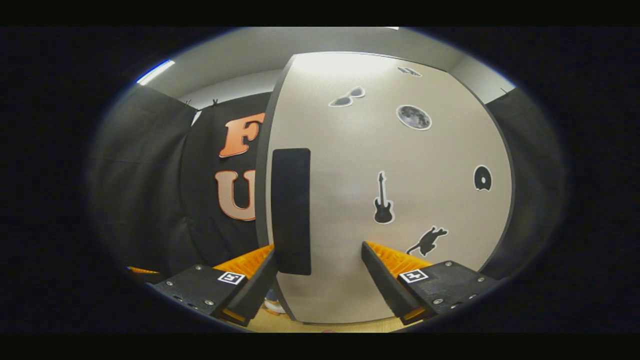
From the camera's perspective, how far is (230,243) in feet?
2.017

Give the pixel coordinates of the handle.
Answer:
[290, 210]

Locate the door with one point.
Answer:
(350, 200)

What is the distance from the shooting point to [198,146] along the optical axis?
542mm

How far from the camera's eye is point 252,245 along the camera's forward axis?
0.667 metres

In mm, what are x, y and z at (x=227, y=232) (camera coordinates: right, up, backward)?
(-472, -232, -632)

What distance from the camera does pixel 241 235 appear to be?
2.129 feet

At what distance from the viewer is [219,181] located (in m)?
0.635

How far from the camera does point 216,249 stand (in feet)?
1.875

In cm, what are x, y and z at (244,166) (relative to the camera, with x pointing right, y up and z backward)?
(-38.0, 14.6, -67.5)

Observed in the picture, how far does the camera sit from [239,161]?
667 millimetres

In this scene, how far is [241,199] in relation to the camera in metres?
0.664
